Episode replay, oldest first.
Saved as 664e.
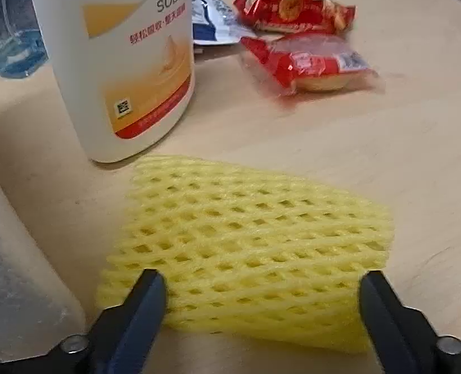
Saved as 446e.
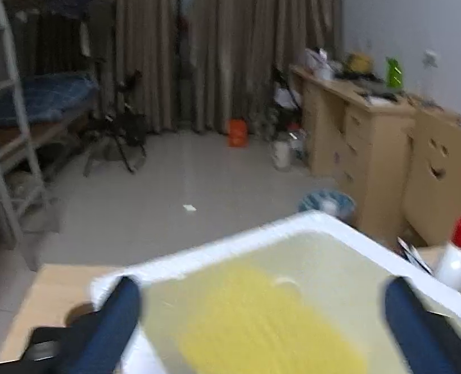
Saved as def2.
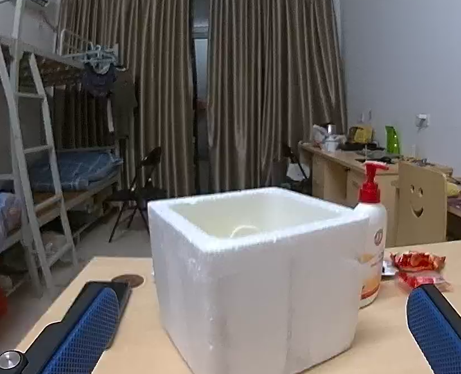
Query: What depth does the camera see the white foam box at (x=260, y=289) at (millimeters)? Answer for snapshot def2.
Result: Approximately 263 mm.
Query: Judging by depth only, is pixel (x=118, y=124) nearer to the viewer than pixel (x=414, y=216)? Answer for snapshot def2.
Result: No.
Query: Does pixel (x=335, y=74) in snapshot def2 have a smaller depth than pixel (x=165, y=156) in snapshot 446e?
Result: No.
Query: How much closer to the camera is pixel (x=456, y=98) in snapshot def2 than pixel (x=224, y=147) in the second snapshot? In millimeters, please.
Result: 1554 mm.
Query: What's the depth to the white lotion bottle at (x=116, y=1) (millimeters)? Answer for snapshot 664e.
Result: Approximately 107 mm.
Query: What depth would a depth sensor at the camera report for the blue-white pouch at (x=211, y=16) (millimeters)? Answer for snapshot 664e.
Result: Approximately 230 mm.
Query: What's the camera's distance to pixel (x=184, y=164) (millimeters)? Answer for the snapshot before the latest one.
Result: Approximately 2754 mm.
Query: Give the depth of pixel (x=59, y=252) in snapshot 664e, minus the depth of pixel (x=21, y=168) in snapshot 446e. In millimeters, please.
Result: -1875 mm.
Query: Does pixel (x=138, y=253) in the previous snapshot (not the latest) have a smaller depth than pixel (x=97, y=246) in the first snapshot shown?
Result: No.
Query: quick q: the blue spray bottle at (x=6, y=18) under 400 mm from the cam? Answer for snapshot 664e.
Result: Yes.
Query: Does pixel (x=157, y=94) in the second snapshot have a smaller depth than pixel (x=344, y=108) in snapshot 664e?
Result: No.
